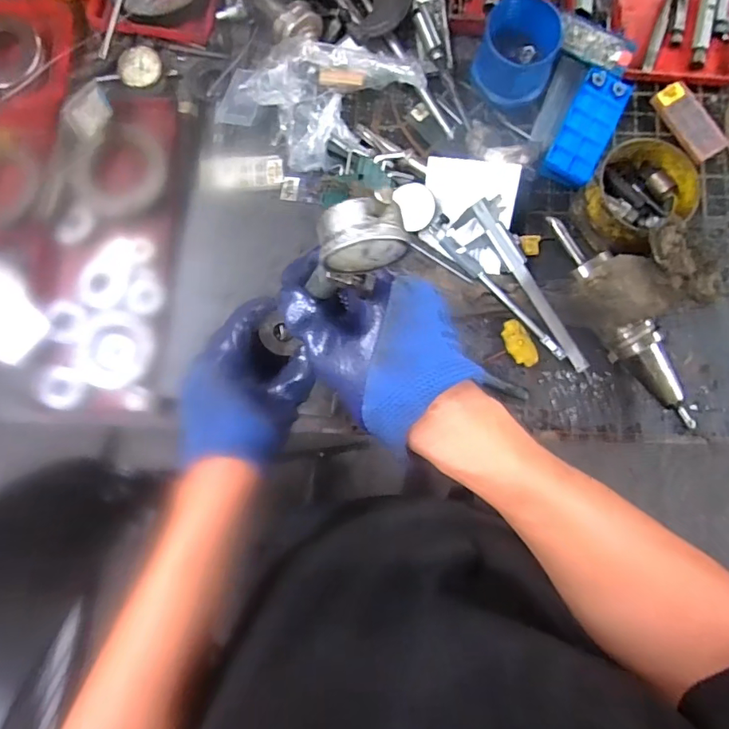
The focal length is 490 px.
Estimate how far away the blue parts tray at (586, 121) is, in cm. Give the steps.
Edge pixels: (614, 73), (558, 182)
True size ≈ 14.6 cm
Apparent size = sqrt((614 - 558)^2 + (182 - 73)^2) = 123 px
Depth = focal length * true size / apparent size = 490 * 14.6 / 123 = 58.2 cm
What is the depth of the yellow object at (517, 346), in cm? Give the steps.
Edge pixels: (505, 321), (532, 367)
True size ≈ 6.2 cm
Apparent size = sqrt((532 - 505)^2 + (367 - 321)^2) = 53 px
Depth = focal length * true size / apparent size = 490 * 6.2 / 53 = 57.3 cm
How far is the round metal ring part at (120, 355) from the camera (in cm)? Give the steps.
Edge pixels: (76, 350), (155, 350)
True size ≈ 9.4 cm
Apparent size = 155 - 76 = 79 px
Depth = focal length * true size / apparent size = 490 * 9.4 / 79 = 58.3 cm
